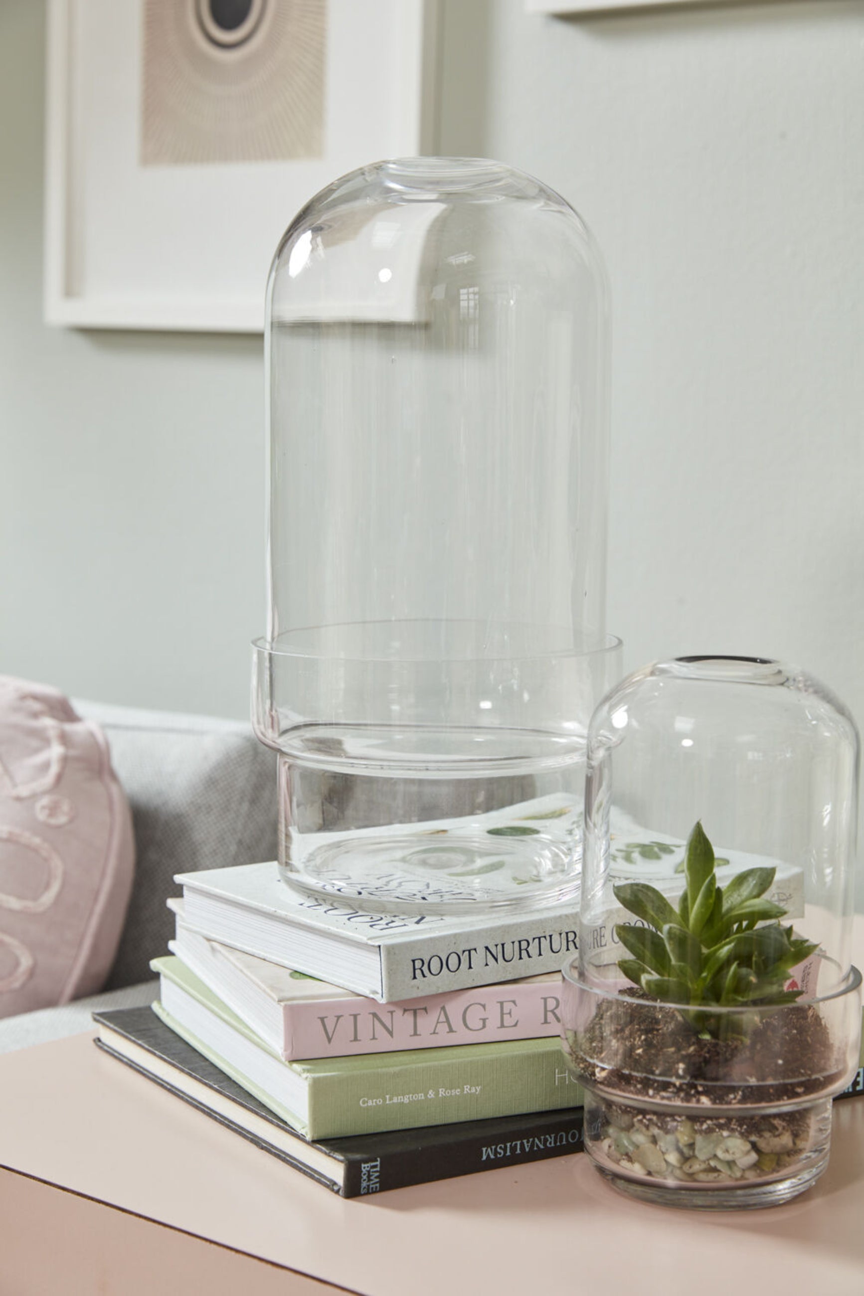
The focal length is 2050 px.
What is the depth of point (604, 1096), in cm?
92.3
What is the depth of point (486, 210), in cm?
121.1
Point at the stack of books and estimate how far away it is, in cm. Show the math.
Position in the image: (360, 1031)
Edges: (96, 1015), (570, 1077)
Span in pixels = √((570 - 96)² + (1077 - 1015)²) = 478 px
Physical span ≈ 23.1 cm
Distance from the camera = focal length × physical span / span in pixels = 2050 × 23.1 / 478 = 99.1 cm
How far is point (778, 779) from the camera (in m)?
0.994
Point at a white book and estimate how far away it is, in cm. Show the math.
Position in the image: (373, 937)
Edges: (187, 910), (572, 953)
Span in pixels = √((572 - 187)² + (953 - 910)²) = 387 px
Physical span ≈ 19.1 cm
Distance from the camera = focal length × physical span / span in pixels = 2050 × 19.1 / 387 = 101.2 cm
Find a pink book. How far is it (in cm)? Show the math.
Position in the image: (354, 1015)
Edges: (171, 949), (560, 1027)
Span in pixels = √((560 - 171)² + (1027 - 949)²) = 397 px
Physical span ≈ 19.1 cm
Distance from the camera = focal length × physical span / span in pixels = 2050 × 19.1 / 397 = 98.6 cm
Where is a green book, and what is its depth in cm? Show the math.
Position in the image: (365, 1074)
Edges: (159, 1016), (575, 1106)
Span in pixels = √((575 - 159)² + (1106 - 1016)²) = 426 px
Physical span ≈ 20.3 cm
Distance from the camera = focal length × physical span / span in pixels = 2050 × 20.3 / 426 = 97.7 cm
